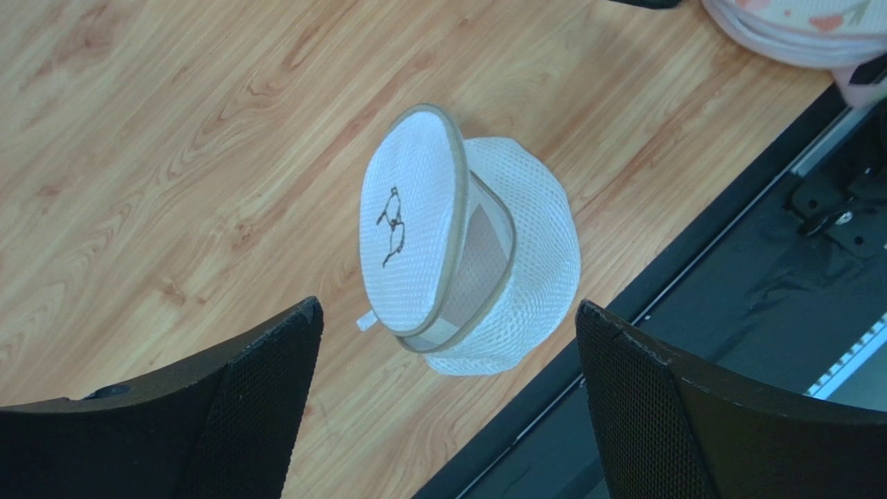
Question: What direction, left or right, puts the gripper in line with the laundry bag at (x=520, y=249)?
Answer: right

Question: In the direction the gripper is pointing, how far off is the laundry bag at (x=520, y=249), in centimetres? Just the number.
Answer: 10.2

